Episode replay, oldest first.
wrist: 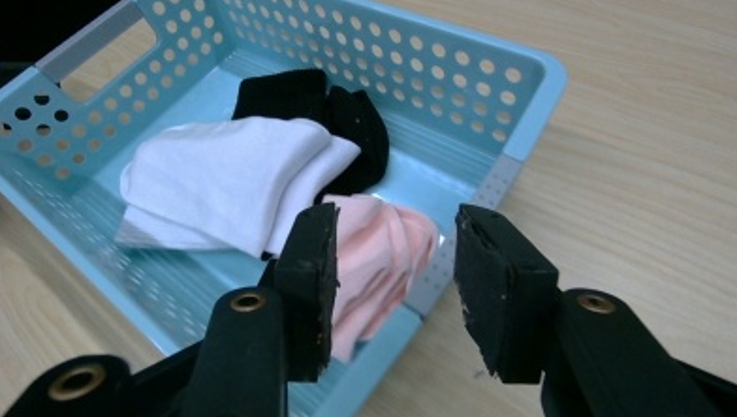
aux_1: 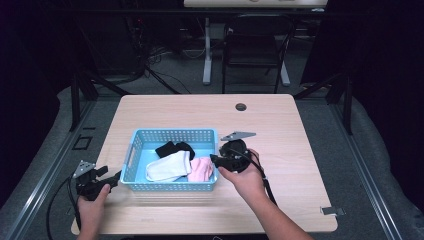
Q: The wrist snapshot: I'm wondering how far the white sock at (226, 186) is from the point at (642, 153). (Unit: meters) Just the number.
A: 0.261
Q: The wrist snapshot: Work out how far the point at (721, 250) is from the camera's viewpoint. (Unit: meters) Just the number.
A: 0.225
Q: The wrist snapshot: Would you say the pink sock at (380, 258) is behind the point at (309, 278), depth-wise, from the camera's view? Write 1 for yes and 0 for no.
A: 1
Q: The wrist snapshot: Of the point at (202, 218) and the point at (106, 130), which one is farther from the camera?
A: point at (106, 130)
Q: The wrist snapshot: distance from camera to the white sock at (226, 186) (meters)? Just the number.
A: 0.246
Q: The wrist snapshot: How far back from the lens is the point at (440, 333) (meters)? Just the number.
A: 0.223
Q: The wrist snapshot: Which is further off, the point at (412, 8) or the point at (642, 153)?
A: point at (412, 8)
